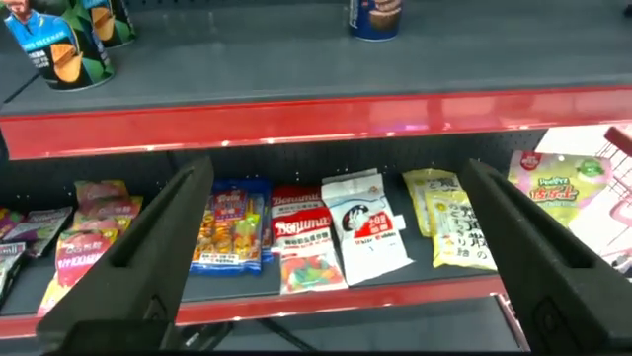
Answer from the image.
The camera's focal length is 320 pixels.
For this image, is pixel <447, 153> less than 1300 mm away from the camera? yes
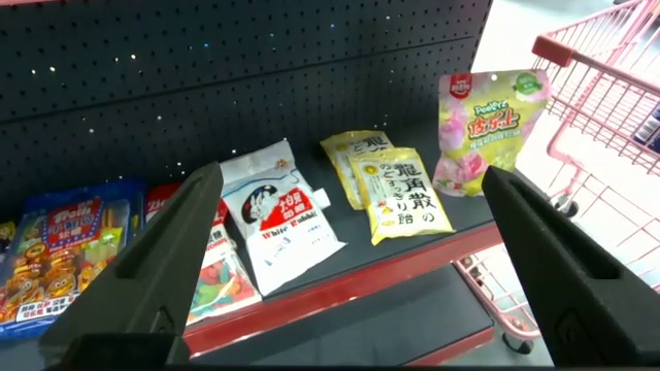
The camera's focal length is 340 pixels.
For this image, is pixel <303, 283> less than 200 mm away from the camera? no
